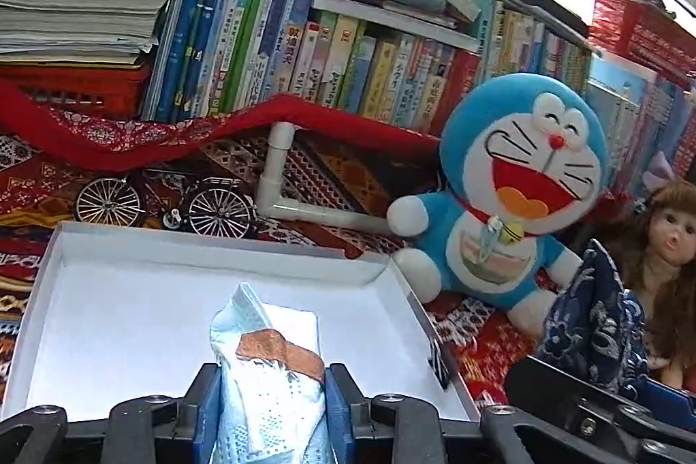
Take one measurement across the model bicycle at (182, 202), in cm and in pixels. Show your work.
Physical size ~ 17.6 cm
Edges: (79, 191), (255, 210)
Apparent size = sqrt((255 - 79)**2 + (210 - 191)**2) = 177 px
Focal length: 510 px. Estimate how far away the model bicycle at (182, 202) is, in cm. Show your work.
Distance from the camera = focal length * physical size / apparent size = 510 * 17.6 / 177 = 50.7 cm
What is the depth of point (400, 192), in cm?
58.5
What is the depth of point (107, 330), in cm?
34.9
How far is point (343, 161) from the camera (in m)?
0.573
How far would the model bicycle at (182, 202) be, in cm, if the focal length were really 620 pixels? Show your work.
Distance from the camera = focal length * physical size / apparent size = 620 * 17.6 / 177 = 61.6 cm
